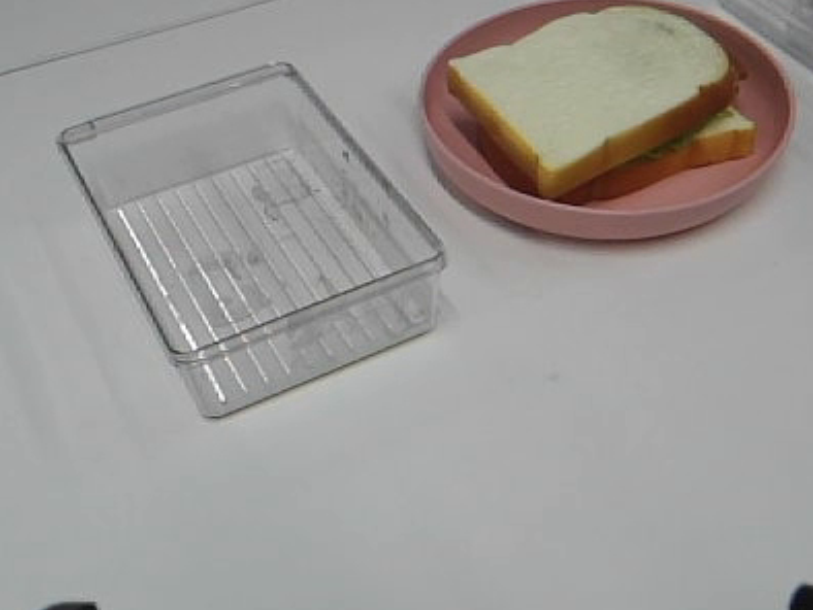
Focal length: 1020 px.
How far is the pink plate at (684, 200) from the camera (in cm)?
56.4
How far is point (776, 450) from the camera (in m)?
0.446
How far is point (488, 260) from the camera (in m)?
0.532
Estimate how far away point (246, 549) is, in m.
0.420
